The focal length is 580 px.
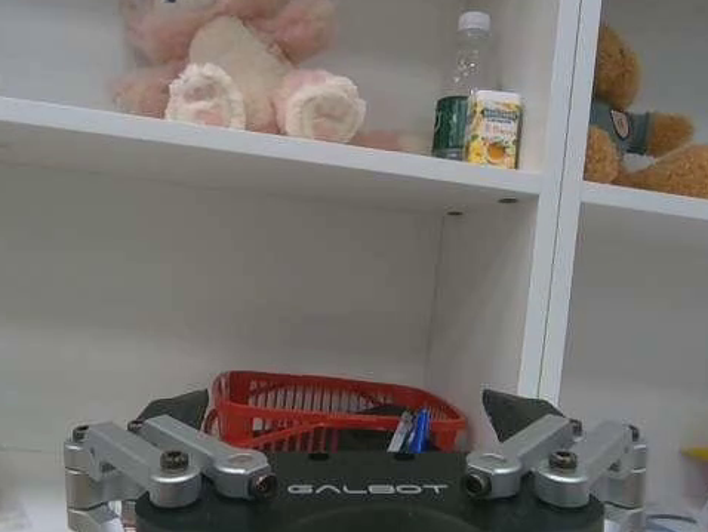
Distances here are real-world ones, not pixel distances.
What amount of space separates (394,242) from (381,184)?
19.5 cm

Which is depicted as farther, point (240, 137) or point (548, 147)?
point (548, 147)

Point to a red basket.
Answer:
[326,405]

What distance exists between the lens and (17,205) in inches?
24.99

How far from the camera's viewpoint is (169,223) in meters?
0.666

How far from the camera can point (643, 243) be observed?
30.05 inches

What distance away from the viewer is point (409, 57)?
0.721 m

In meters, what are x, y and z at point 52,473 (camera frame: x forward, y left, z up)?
(0.586, 0.316, -0.218)

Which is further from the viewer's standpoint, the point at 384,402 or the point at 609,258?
the point at 609,258

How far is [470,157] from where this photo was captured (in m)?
0.542

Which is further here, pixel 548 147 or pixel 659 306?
pixel 659 306

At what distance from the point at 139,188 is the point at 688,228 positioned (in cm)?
59.1

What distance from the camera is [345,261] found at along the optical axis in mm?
707

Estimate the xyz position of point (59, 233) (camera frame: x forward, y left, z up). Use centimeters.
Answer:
(64.4, 33.7, 3.7)

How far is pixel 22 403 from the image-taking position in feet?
2.092

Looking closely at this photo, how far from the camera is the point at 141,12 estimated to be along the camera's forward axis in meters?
0.616

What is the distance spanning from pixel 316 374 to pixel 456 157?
30.4 centimetres
